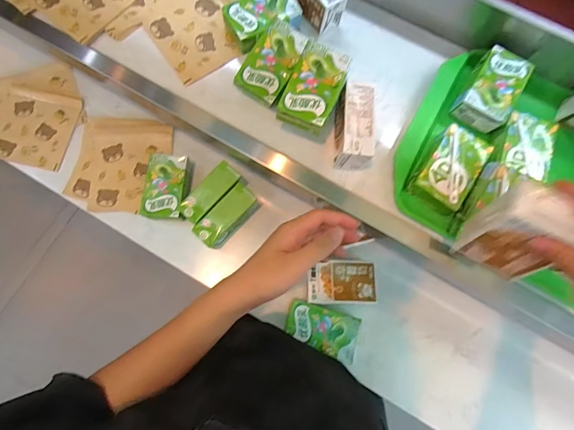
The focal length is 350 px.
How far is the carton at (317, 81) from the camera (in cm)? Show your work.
Opposite edges: (332, 50), (295, 126)
Real span: about 11.2 cm
Span in pixels = sqrt((332 - 295)^2 + (126 - 50)^2) = 85 px
Distance from the camera = focal length * real span / span in pixels = 350 * 11.2 / 85 = 46.1 cm
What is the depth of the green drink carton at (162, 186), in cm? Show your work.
Opposite edges: (172, 155), (160, 219)
Real span: about 11.3 cm
Span in pixels = sqrt((172 - 160)^2 + (219 - 155)^2) = 65 px
Distance from the camera = focal length * real span / span in pixels = 350 * 11.3 / 65 = 60.8 cm
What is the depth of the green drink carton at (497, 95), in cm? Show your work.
Opposite edges: (512, 52), (471, 128)
Real span: about 12.5 cm
Span in pixels = sqrt((512 - 471)^2 + (128 - 52)^2) = 86 px
Distance from the camera = focal length * real span / span in pixels = 350 * 12.5 / 86 = 50.9 cm
